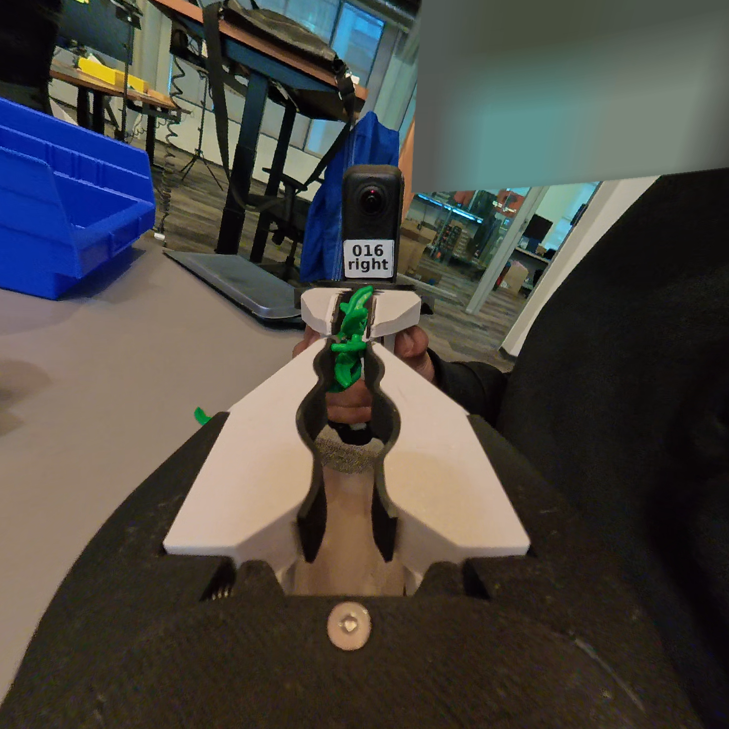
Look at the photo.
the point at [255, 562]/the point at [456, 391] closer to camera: point at [255, 562]
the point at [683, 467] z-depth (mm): 160
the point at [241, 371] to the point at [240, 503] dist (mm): 241
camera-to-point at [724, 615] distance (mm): 130
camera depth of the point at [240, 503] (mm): 70
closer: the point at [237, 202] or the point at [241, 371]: point at [241, 371]
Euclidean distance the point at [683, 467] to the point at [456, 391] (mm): 161
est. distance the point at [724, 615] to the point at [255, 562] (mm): 171
